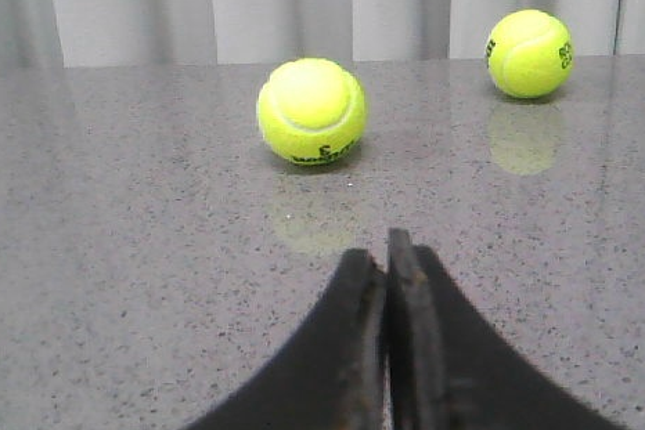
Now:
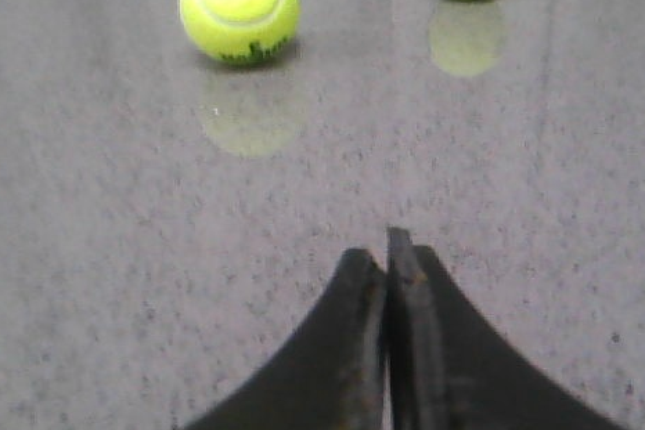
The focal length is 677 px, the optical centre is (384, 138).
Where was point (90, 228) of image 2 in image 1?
[173, 335]
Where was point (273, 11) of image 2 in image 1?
[343, 117]
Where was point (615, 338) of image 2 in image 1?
out of view
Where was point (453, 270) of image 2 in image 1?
hidden
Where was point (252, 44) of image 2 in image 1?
[322, 148]
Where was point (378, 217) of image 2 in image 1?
hidden
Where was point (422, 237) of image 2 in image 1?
hidden
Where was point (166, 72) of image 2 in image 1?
[241, 172]
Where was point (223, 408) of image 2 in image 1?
on the gripper
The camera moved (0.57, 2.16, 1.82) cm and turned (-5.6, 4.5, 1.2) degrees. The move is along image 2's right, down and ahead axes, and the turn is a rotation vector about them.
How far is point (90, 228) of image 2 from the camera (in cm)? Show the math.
In image 1: (173, 335)
Lens distortion: small
With the camera's turn undone = (173, 335) rotated by (5.6, -4.5, -1.2) degrees = (122, 274)
Parallax in y = 274 - 228 = 46 px
Pixels from centre = 274 - 138 = 136 px
Depth = (focal length * move down - pixels from centre * move ahead) / parallax = (677 * 2.16 - 136 * 1.82) / 46 = (1462.32 - 247.52) / 46 = 1214.8 / 46 = 26.4 cm
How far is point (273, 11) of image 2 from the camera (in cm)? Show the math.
In image 1: (343, 117)
Lens distortion: small
With the camera's turn undone = (343, 117) rotated by (5.6, -4.5, -1.2) degrees = (288, 51)
Parallax in y = 51 - 11 = 40 px
Pixels from centre = 51 - 138 = -87 px
Depth = (focal length * move down - pixels from centre * move ahead) / parallax = (677 * 2.16 - (-87) * 1.82) / 40 = (1462.32 - (-158.34)) / 40 = 1620.66 / 40 = 40.5 cm
